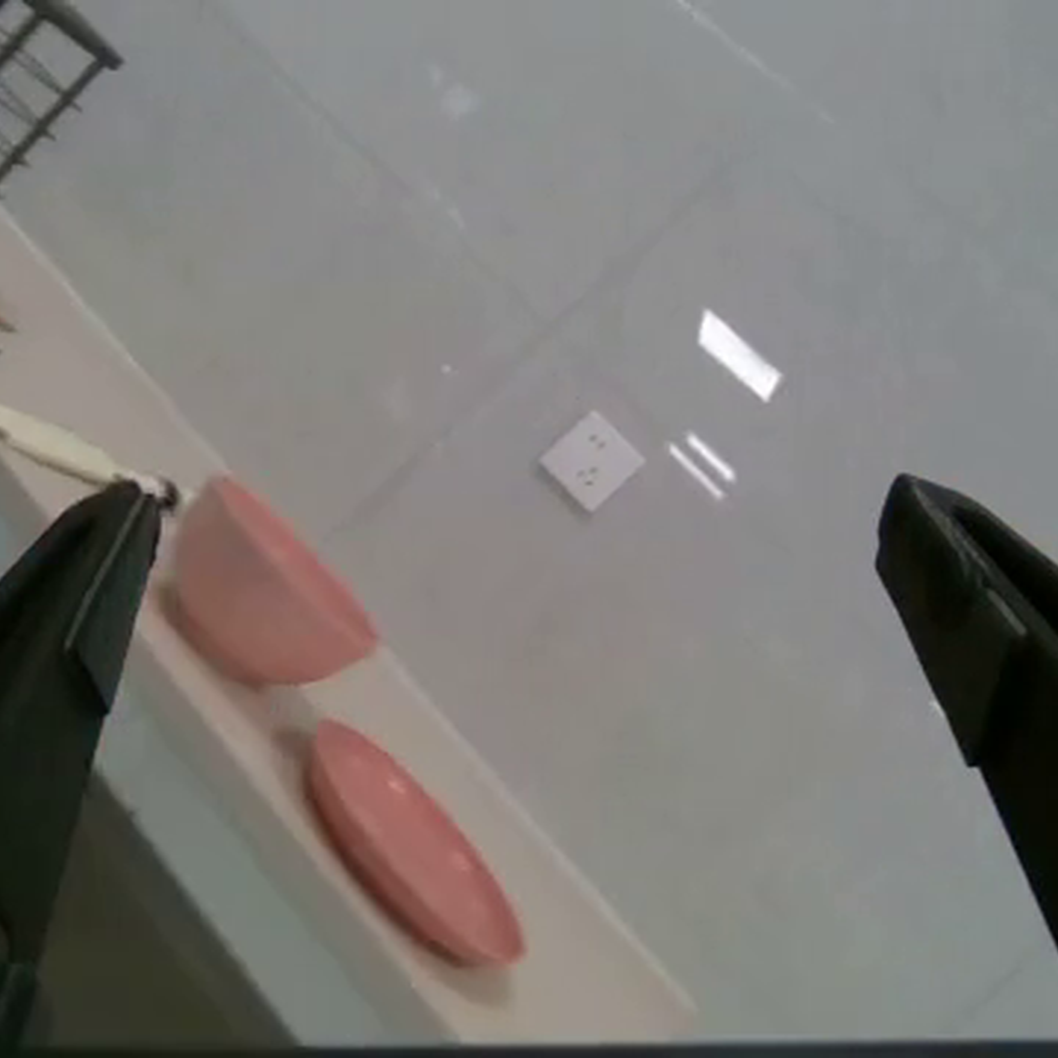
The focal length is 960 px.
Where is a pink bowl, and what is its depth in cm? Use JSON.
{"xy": [265, 612], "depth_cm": 52.9}
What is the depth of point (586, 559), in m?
1.079
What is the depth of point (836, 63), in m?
1.126
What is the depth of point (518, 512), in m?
1.107
